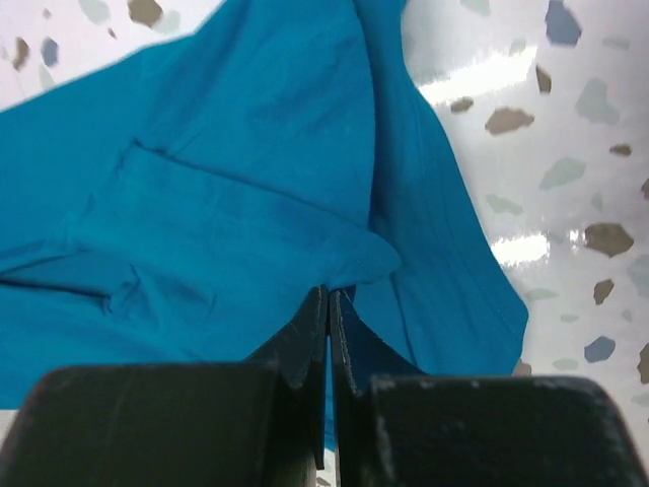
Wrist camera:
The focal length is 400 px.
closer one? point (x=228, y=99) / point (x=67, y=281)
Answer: point (x=228, y=99)
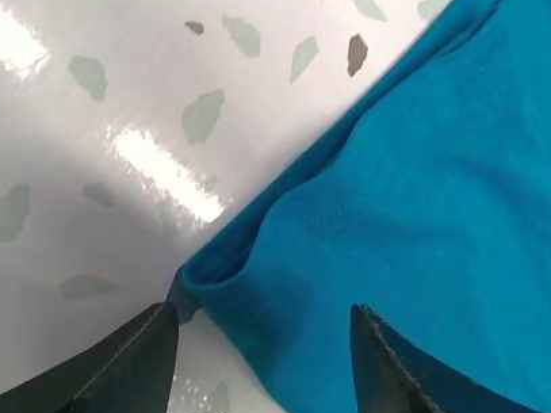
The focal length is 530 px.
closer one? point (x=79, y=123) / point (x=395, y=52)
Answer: point (x=79, y=123)
